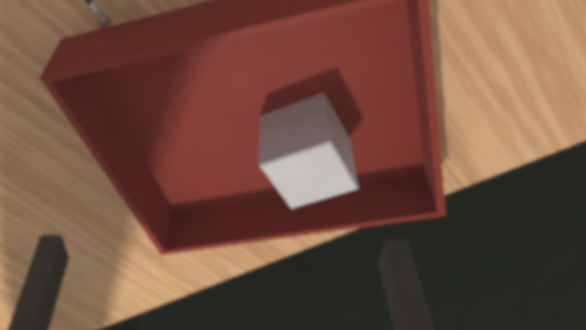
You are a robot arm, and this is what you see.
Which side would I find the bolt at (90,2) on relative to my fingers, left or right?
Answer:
left
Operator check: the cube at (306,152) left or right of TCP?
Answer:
right
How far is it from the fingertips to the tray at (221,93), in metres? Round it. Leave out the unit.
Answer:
0.13
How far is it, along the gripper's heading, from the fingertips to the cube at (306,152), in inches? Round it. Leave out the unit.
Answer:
3
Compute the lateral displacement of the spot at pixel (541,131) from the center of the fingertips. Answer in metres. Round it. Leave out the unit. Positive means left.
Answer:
-0.16
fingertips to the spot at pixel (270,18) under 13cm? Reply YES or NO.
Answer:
YES
